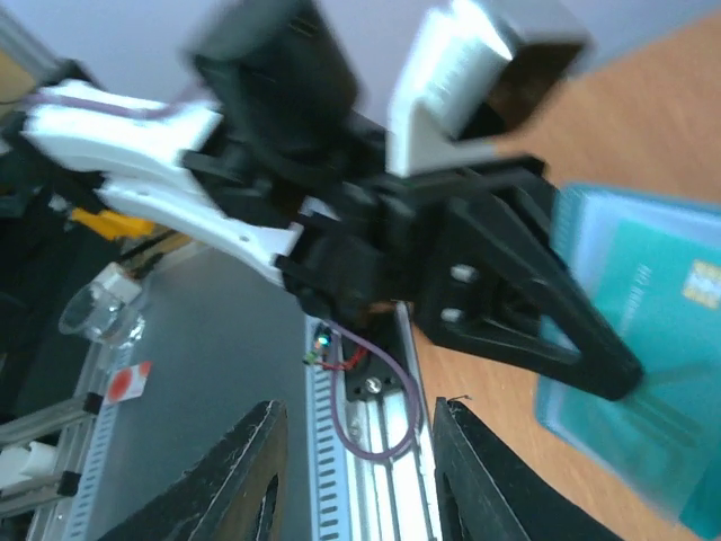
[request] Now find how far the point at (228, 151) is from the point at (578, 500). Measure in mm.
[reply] 352
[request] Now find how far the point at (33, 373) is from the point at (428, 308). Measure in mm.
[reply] 3285
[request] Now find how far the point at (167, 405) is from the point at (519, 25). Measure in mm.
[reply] 622
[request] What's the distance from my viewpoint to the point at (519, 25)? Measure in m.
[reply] 0.124
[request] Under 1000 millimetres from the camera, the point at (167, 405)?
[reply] Yes.
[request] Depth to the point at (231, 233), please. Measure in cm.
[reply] 39.9
